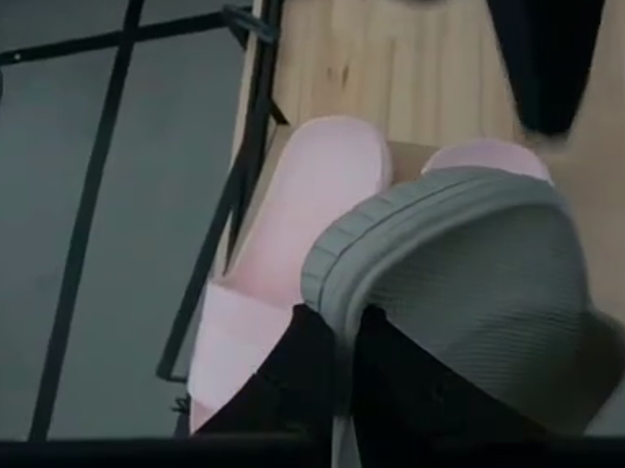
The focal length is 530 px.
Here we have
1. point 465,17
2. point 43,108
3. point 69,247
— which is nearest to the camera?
point 465,17

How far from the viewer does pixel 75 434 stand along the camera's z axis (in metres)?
1.508

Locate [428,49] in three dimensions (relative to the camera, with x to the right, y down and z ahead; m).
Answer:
(0.117, -0.188, 0.547)

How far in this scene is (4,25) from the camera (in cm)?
234.3

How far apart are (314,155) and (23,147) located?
2.036m

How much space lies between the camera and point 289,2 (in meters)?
0.628

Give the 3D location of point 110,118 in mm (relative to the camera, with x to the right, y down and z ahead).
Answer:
(-743, -424, 1911)

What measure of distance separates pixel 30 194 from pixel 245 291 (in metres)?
1.902

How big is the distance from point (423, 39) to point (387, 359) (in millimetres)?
530

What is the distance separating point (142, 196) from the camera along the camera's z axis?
1.736m

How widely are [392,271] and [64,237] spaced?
1.897 metres

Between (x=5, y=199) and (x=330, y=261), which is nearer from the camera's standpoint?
(x=330, y=261)

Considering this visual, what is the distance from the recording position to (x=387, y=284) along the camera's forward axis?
0.103 m

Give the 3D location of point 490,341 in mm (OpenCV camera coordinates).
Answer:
(43, 26, 129)

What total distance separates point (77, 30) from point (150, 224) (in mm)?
1043

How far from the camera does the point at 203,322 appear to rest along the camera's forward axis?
0.304 meters

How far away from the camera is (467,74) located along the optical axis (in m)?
0.524

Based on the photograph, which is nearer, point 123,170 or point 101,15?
point 123,170

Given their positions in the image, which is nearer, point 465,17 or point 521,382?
point 521,382

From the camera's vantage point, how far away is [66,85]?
2059 millimetres

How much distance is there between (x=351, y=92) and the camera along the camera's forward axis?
559 millimetres

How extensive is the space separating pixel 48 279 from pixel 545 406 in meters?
1.873

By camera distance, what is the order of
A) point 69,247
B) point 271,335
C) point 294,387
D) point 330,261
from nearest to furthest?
point 294,387 < point 330,261 < point 271,335 < point 69,247
